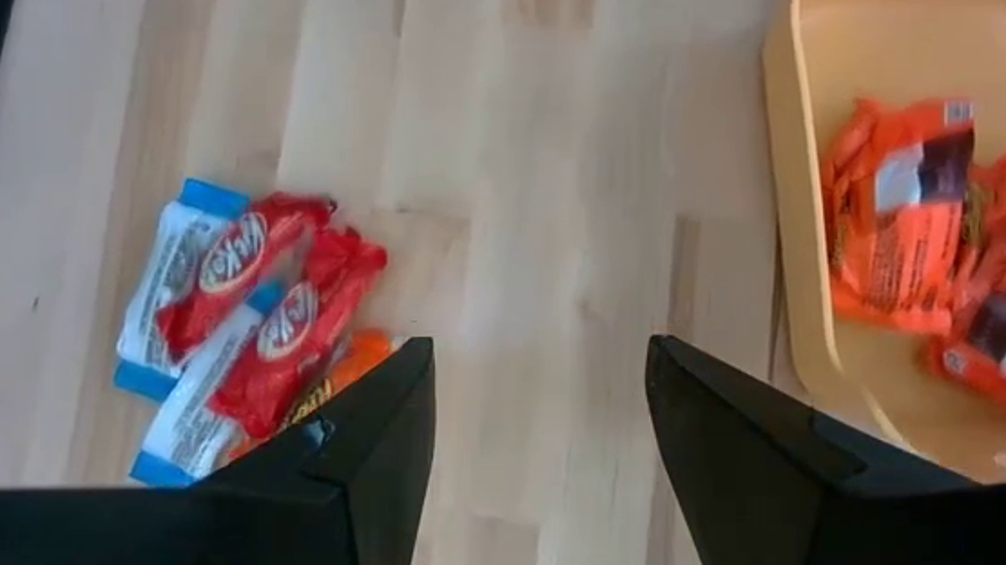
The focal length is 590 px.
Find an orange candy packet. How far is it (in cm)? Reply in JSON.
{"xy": [896, 162], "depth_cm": 21.1}
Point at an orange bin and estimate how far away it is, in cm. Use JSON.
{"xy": [916, 20], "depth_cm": 25.8}
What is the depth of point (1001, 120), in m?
0.251
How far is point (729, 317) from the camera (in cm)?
24.9
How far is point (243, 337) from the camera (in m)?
0.238
